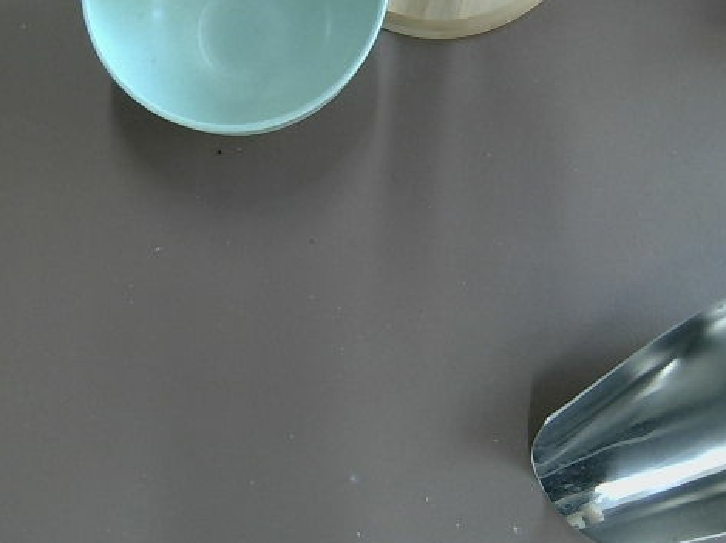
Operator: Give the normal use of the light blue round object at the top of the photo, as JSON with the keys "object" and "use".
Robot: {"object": "bowl", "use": "holding or serving food"}
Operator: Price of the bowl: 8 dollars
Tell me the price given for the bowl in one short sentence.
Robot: The bowl's price is 8 dollars.
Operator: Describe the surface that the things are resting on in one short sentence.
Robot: They are on a plain, smooth, grey-brown surface with a few small specks on it.
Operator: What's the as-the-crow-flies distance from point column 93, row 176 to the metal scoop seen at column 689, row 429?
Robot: approximately 31.3 cm
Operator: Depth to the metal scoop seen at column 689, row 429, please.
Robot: approximately 33.4 cm
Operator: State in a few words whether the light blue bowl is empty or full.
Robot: Empty, as far as visible
